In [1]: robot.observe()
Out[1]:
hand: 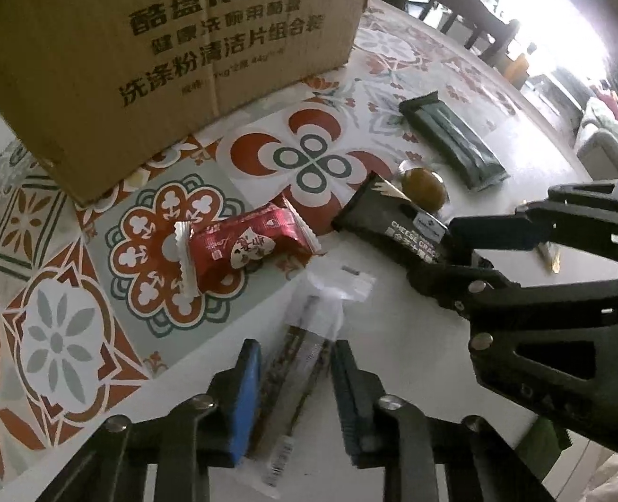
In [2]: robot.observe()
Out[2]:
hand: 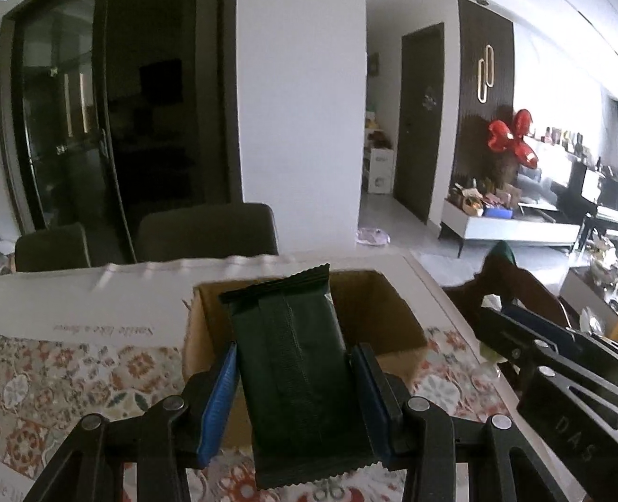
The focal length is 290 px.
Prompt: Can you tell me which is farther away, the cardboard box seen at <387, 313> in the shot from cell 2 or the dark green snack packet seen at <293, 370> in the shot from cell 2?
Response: the cardboard box

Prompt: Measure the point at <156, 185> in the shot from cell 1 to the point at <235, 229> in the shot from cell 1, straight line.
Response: 0.069 m

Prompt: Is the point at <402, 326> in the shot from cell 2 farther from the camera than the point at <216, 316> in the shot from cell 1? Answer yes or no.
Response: yes

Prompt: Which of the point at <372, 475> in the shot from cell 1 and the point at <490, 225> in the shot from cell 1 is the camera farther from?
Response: the point at <490, 225> in the shot from cell 1

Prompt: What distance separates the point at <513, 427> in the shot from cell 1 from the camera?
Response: 0.117 m

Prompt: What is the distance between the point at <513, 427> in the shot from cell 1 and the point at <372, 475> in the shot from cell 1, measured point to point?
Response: 0.094 m

